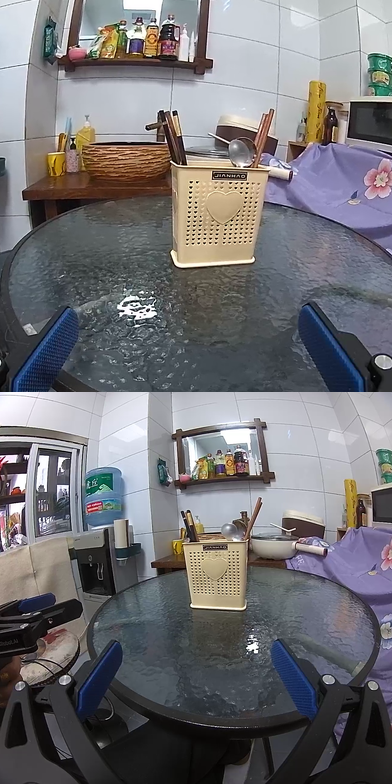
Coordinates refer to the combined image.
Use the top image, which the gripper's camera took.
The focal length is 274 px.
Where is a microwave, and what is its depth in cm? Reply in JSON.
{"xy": [384, 121], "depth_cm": 86.7}
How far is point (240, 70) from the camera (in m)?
1.297
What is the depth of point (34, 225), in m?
0.989
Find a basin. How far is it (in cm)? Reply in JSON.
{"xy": [125, 159], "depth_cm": 94.2}
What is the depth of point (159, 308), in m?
0.324
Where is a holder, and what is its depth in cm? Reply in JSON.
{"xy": [218, 215], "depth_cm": 40.3}
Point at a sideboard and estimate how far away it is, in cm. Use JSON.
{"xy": [83, 188], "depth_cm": 92.0}
